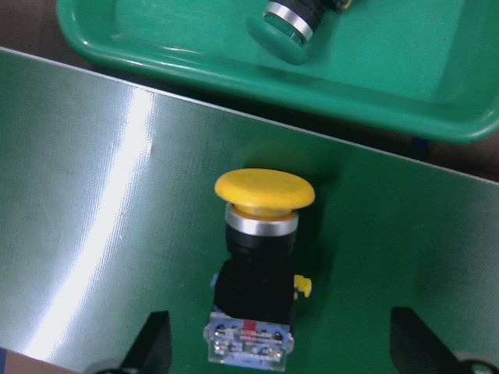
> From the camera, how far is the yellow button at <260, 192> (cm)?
13.1 centimeters
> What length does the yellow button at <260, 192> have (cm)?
3.8 centimeters
